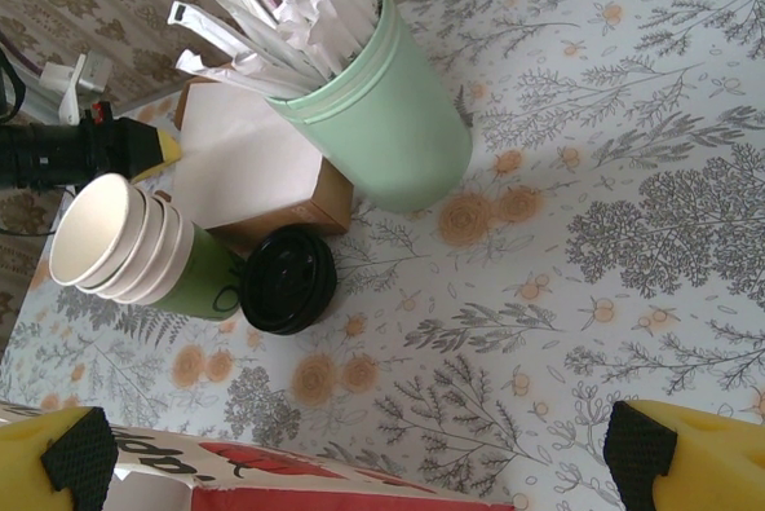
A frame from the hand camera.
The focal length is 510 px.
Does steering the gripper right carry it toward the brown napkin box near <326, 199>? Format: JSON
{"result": false}

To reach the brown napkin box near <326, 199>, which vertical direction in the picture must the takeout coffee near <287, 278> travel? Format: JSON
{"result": "up"}

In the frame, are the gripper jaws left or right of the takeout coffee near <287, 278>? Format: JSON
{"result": "right"}

